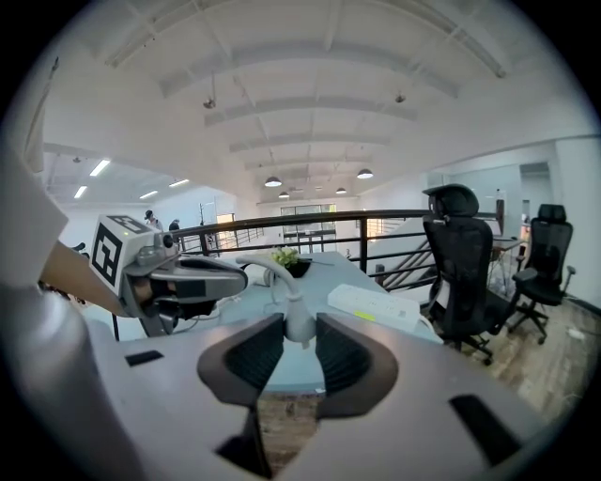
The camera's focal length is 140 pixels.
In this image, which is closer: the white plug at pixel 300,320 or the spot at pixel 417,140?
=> white plug at pixel 300,320
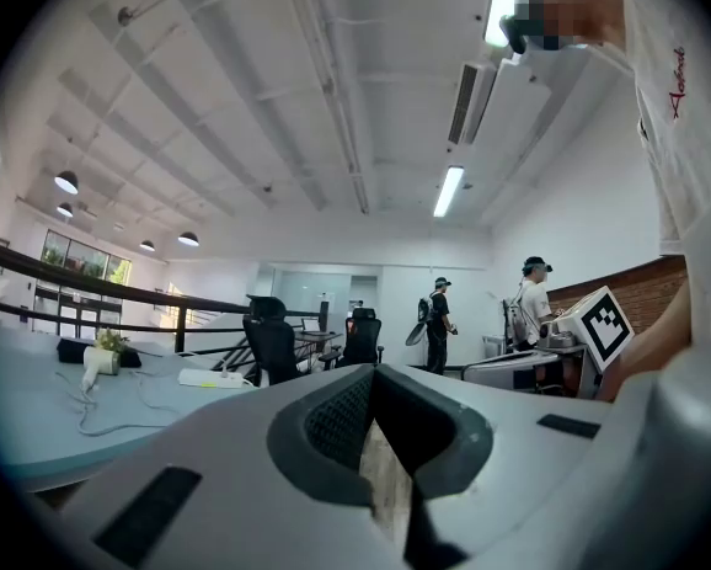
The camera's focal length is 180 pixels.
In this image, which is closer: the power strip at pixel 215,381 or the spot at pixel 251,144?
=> power strip at pixel 215,381
